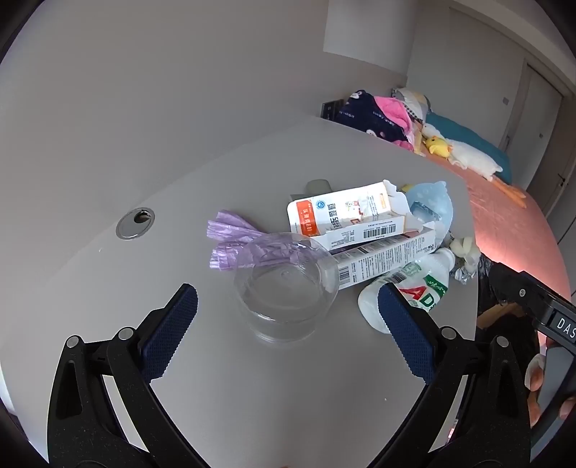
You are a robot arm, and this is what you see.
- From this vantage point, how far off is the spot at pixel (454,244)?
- Around 22.0cm
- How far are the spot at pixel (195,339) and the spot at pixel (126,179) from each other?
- Around 24.2cm
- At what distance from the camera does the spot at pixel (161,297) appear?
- Around 19.8cm
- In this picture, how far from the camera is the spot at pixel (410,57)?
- Around 186.8cm
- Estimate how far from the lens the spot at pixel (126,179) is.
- Around 25.2cm
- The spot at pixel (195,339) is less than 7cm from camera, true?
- No
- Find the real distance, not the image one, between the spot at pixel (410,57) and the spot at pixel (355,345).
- Around 321.0cm
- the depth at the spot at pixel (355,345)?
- Around 18.3cm
